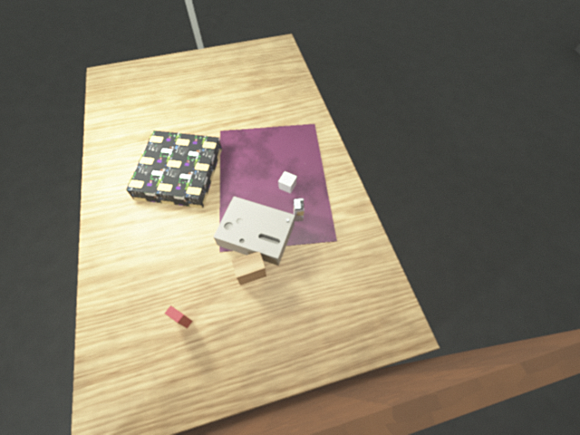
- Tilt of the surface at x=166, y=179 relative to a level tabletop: 0°
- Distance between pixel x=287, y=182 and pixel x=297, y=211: 4 in
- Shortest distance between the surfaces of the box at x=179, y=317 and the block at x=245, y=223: 7 in
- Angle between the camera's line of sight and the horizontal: 62°
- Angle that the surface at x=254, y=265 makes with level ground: 1°
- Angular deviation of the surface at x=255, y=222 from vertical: 90°
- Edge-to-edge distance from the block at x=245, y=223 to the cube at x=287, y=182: 3 in
